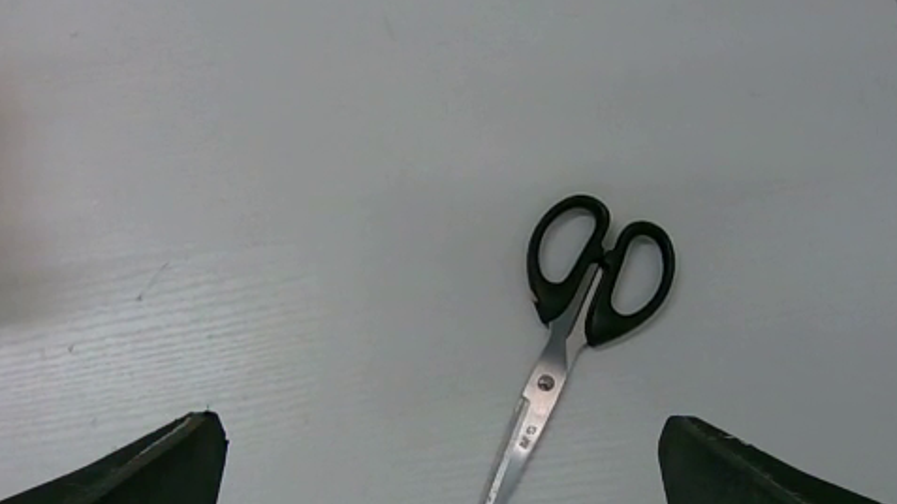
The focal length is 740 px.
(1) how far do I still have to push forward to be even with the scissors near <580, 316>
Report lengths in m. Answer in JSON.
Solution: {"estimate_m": 0.134}
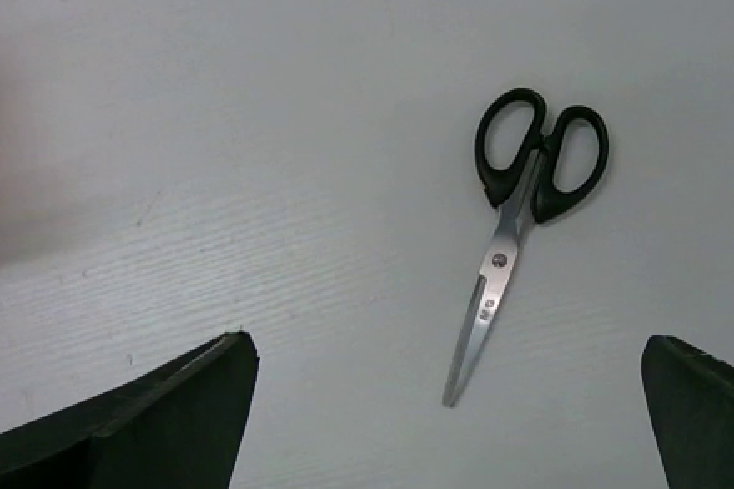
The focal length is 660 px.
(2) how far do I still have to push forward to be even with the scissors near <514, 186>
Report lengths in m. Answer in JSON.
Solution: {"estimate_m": 0.153}
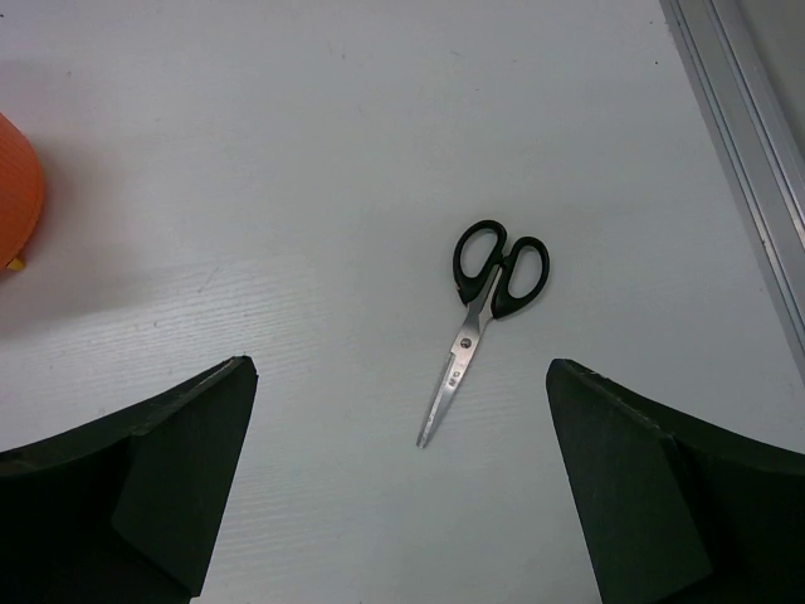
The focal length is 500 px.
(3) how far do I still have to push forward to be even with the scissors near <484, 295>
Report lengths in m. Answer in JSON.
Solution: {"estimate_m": 0.138}
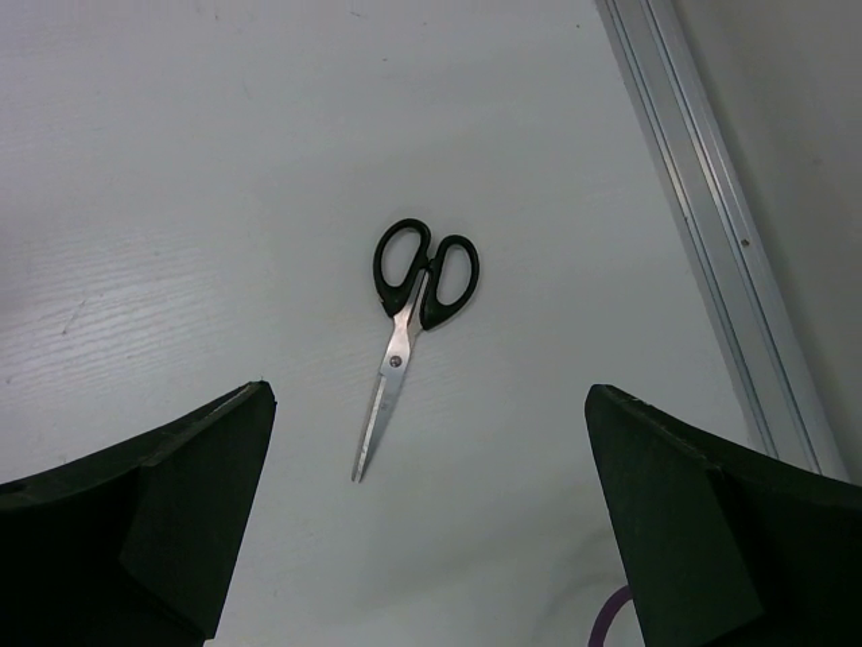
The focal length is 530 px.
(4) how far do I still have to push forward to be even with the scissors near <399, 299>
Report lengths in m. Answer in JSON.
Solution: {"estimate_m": 0.135}
